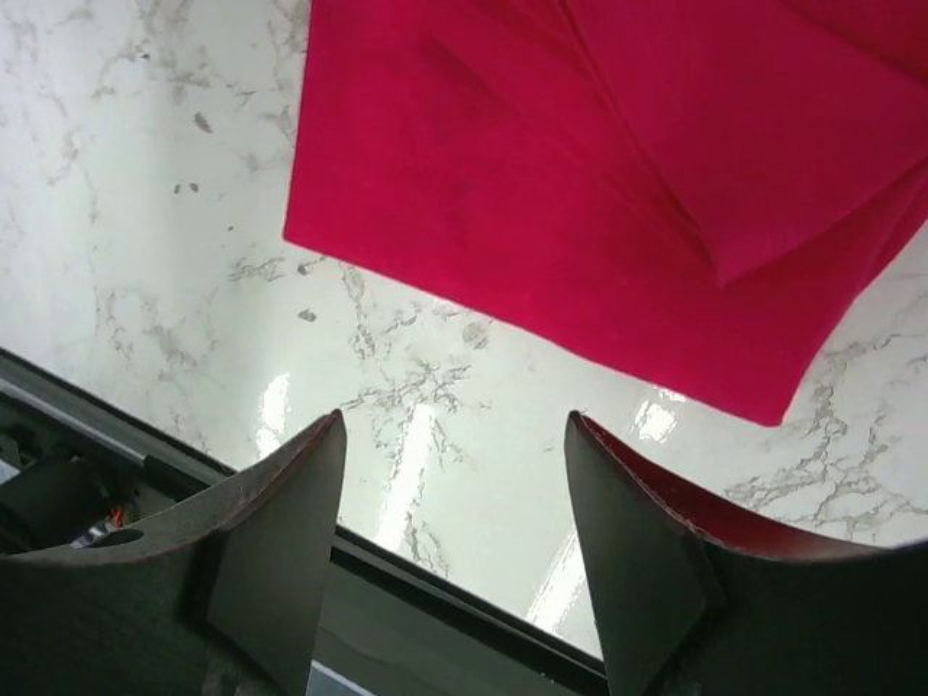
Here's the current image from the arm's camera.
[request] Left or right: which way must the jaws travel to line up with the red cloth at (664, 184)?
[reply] right
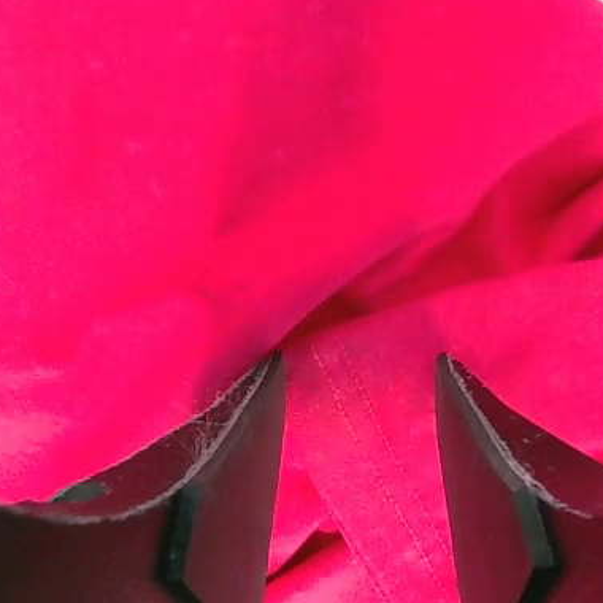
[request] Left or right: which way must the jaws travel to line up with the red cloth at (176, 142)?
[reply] left
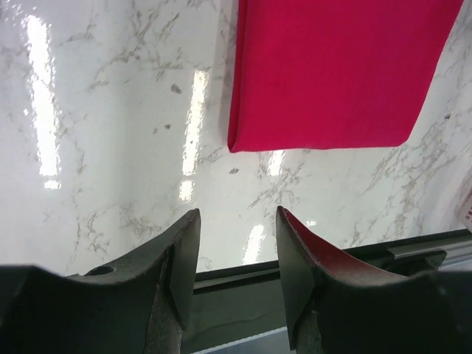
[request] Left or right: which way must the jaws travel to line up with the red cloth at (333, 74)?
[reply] right
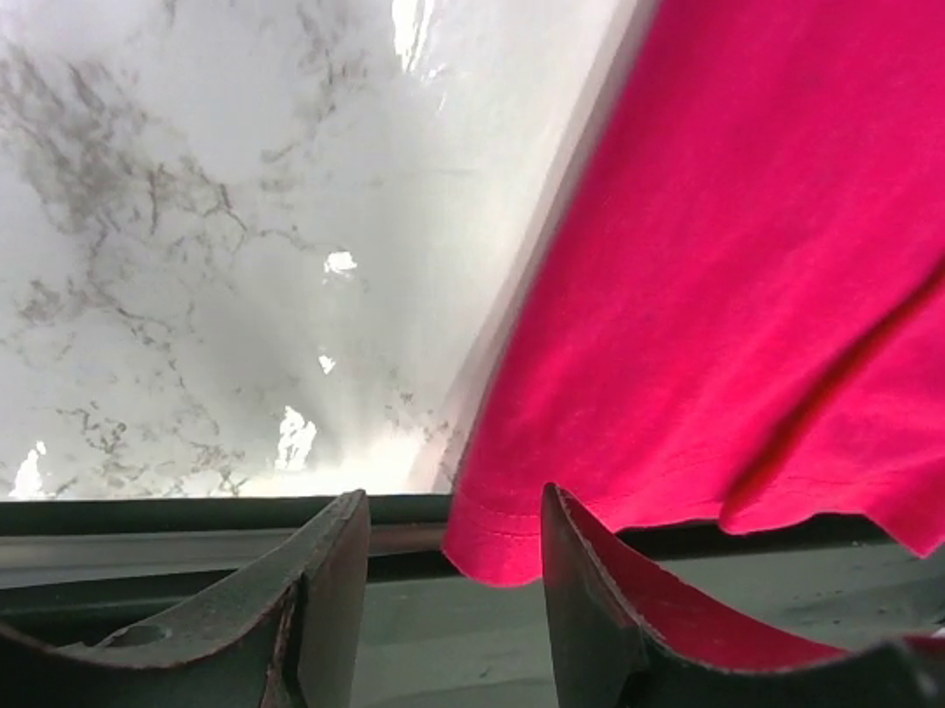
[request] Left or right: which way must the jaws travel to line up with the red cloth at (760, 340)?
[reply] right
